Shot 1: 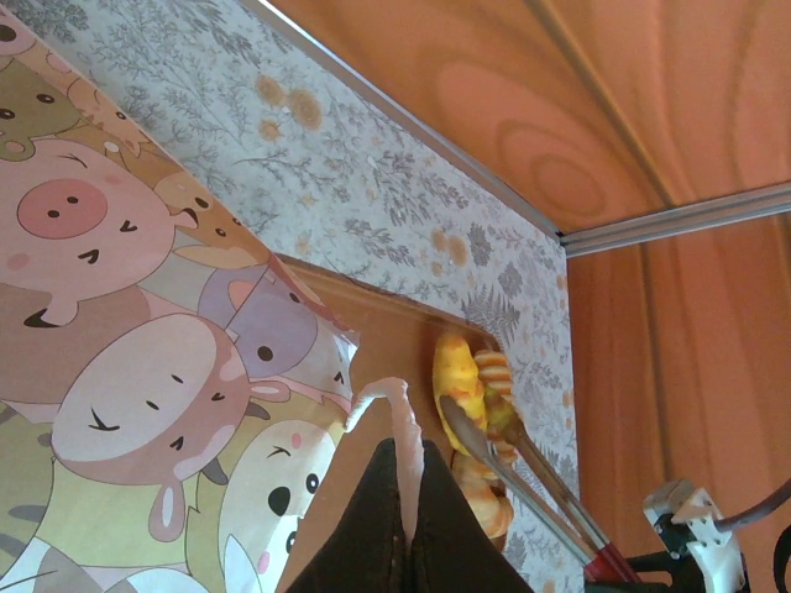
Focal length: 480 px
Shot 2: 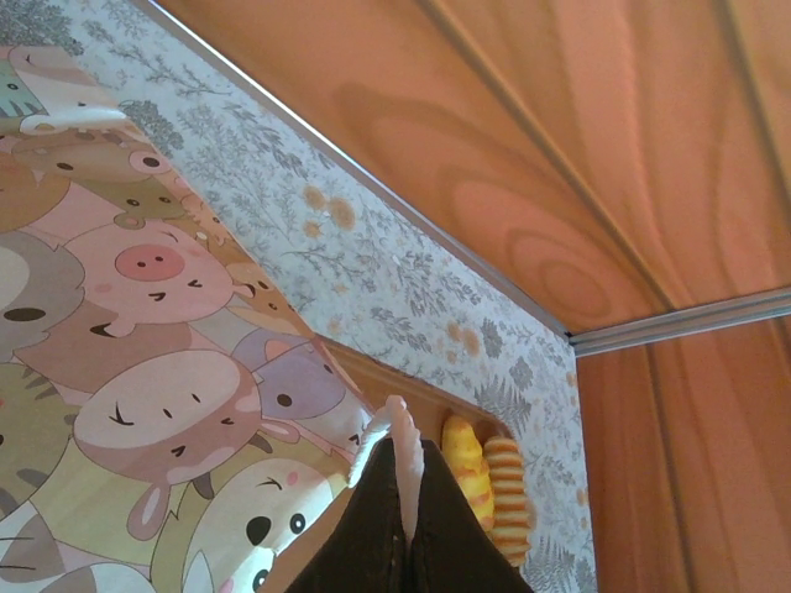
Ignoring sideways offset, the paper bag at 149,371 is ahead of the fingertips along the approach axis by 7.4 centimetres.
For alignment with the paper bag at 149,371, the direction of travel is left.
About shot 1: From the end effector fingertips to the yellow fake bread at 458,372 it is 42.4 centimetres.
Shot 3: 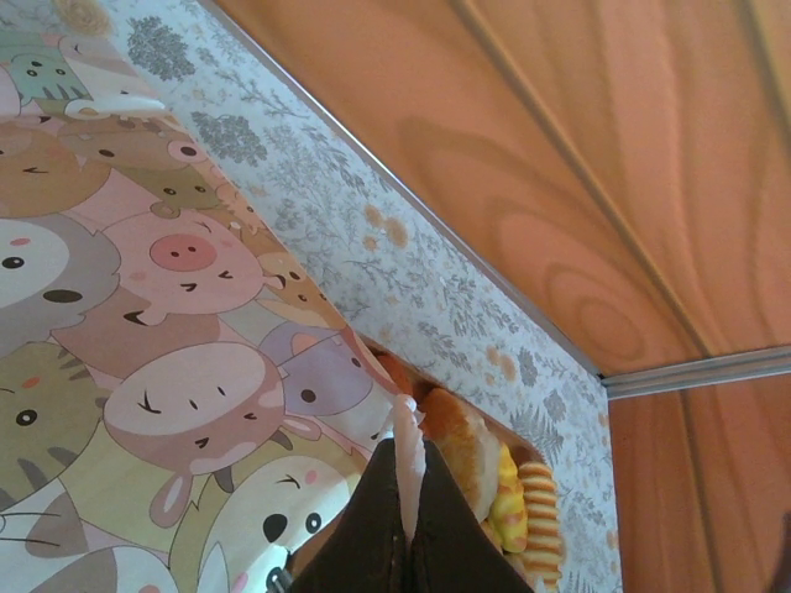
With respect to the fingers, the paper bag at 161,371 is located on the left.
